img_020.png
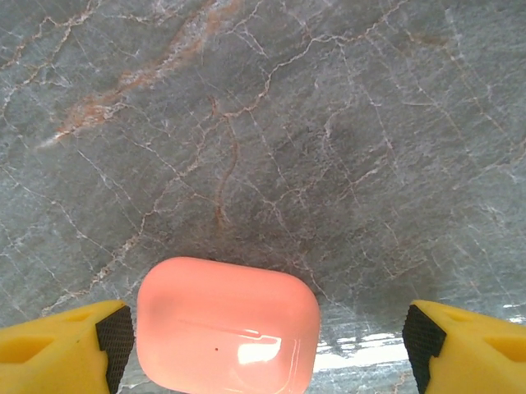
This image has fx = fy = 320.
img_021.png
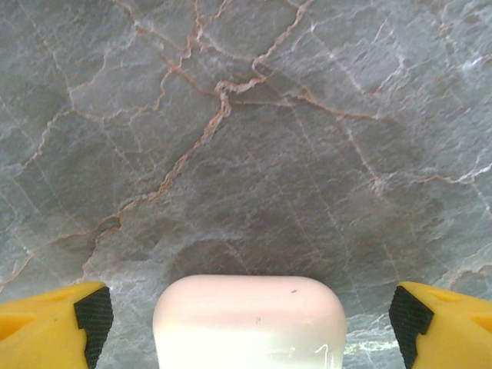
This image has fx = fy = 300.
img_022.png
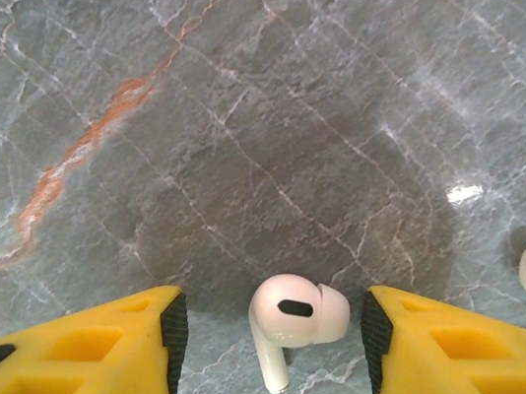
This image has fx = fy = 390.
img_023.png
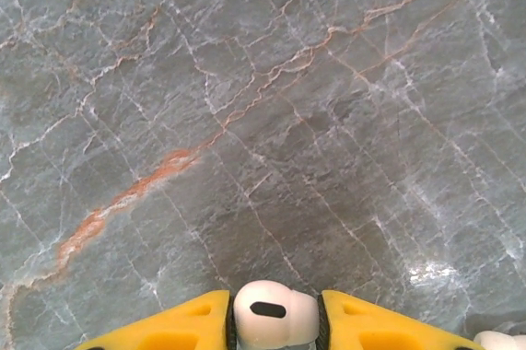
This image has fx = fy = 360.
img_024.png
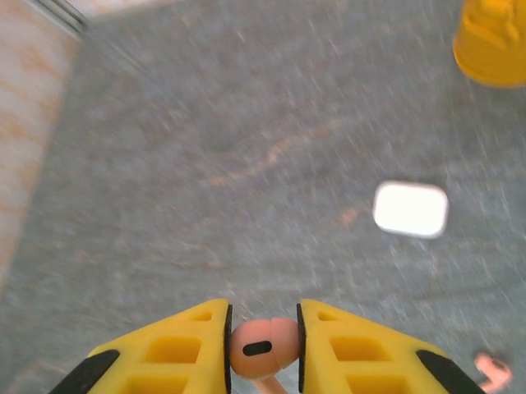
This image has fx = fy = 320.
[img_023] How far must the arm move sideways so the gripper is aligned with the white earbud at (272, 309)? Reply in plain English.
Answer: With respect to the gripper tips, the lateral displacement of the white earbud at (272, 309) is 0.002 meters to the left.
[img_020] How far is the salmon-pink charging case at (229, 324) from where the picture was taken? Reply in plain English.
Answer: The depth of the salmon-pink charging case at (229, 324) is 0.097 meters.
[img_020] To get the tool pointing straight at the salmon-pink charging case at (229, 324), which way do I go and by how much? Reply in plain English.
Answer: To face the salmon-pink charging case at (229, 324) head-on, the hand should translate 0.012 meters to the left and 0.005 meters down.
